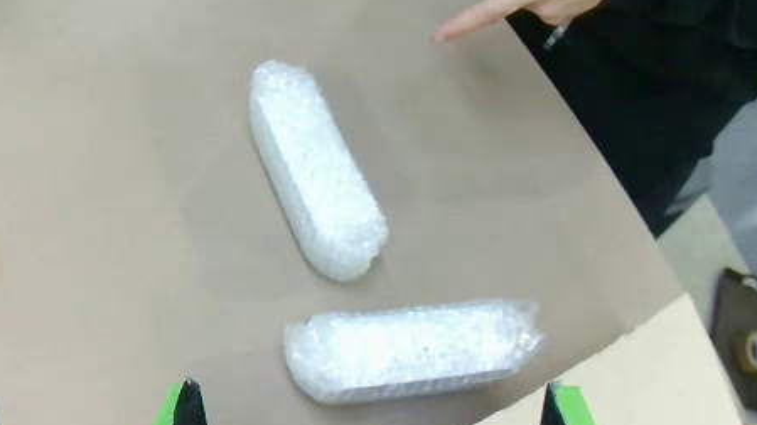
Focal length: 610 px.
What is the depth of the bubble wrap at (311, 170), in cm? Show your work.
Physical span ≈ 18.0 cm
Opposite edges: (259, 67), (363, 273)
Apparent span = √((363 - 259)² + (273 - 67)²) = 231 px
Distance = focal length × physical span / apparent span = 610 × 18.0 / 231 = 47.5 cm
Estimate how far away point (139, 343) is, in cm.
45.0
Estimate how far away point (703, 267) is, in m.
1.545
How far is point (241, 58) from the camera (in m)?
0.565
